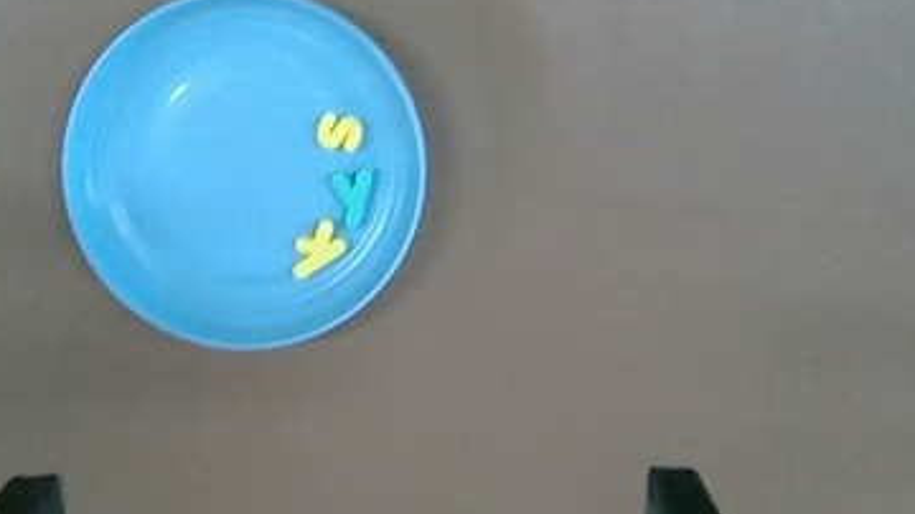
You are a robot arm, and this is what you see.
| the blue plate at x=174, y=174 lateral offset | 131 millimetres left |
